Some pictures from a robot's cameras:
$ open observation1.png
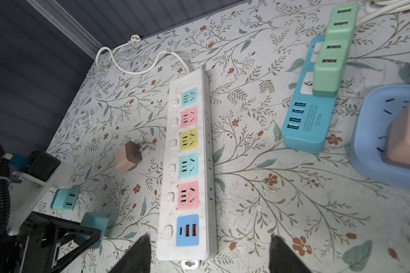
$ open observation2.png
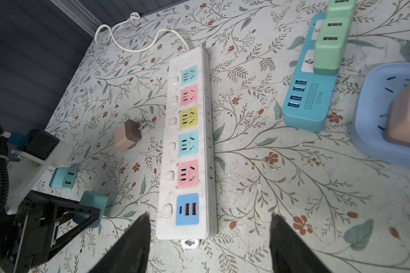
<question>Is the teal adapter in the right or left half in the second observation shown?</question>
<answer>left</answer>
